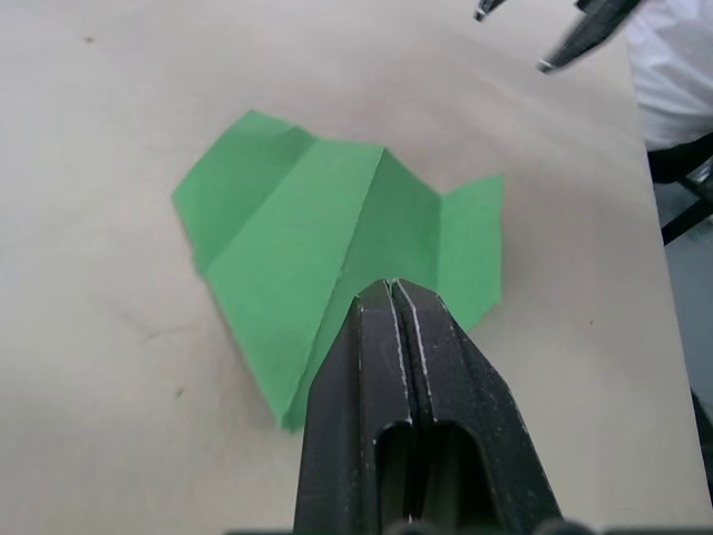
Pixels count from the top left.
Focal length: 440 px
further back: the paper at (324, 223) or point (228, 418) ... the paper at (324, 223)
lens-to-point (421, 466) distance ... 0.062 meters
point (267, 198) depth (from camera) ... 0.185 meters
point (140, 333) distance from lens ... 0.146 meters
